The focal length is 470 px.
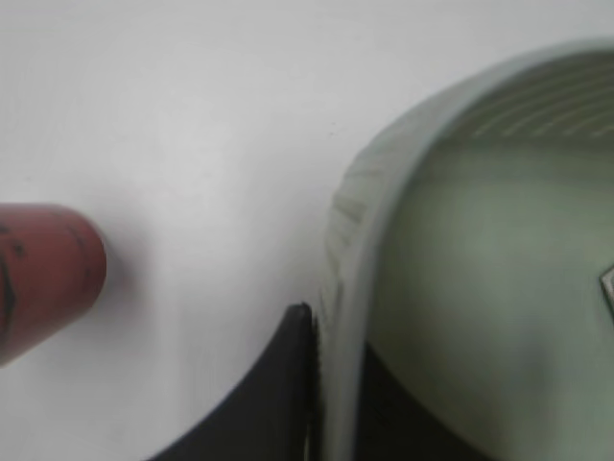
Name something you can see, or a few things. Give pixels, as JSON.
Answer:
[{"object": "basket wall", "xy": [341, 287]}]

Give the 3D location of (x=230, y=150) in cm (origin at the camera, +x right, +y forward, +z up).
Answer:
(-3.2, 19.8, 2.7)

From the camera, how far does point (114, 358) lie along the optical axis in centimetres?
19.7

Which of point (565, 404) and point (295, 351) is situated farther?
point (565, 404)

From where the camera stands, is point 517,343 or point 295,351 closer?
point 295,351

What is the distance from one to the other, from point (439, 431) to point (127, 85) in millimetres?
180

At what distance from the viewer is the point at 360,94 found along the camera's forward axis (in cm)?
20.1

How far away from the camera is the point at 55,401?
0.197 m

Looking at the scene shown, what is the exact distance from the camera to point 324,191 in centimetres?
20.2

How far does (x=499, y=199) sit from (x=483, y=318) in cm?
4.4

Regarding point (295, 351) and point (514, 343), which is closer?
point (295, 351)

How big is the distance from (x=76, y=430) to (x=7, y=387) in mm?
33

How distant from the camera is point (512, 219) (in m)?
0.175

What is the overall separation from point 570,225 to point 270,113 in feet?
0.409

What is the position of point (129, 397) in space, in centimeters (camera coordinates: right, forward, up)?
(-7.4, 19.9, -7.6)

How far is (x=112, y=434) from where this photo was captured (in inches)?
7.84

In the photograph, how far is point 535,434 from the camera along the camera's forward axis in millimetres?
179

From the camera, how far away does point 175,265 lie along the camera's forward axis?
0.648 feet
